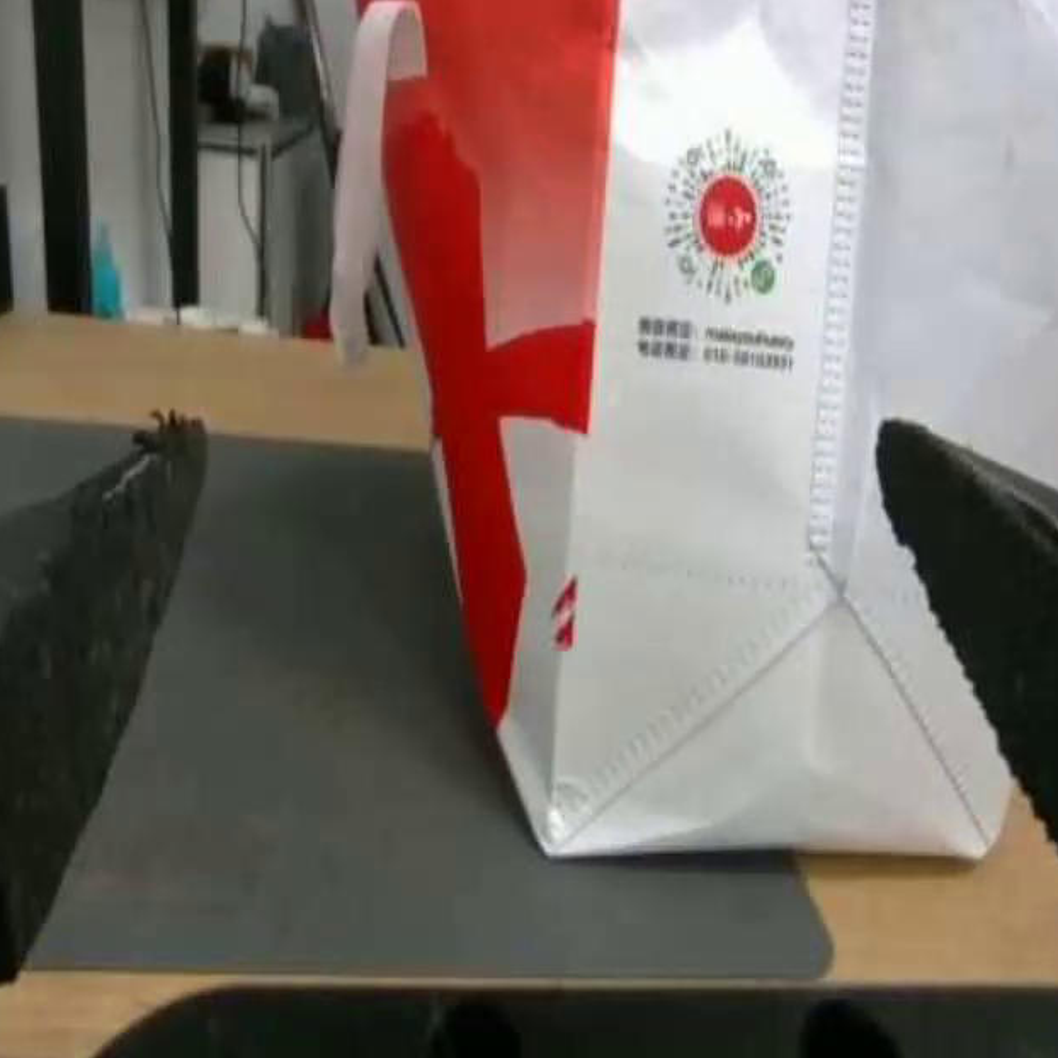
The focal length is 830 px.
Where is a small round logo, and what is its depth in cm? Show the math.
Pixel: (727, 216)
Edge pixels: (667, 216), (788, 216)
Span in pixels = 788 - 667 = 121 px
True span: about 4.4 cm
Depth = focal length * true span / span in pixels = 830 * 4.4 / 121 = 30.2 cm
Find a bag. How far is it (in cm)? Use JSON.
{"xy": [757, 344], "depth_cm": 30.3}
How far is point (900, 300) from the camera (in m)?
0.302
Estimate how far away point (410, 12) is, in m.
0.338
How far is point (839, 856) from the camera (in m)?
0.361
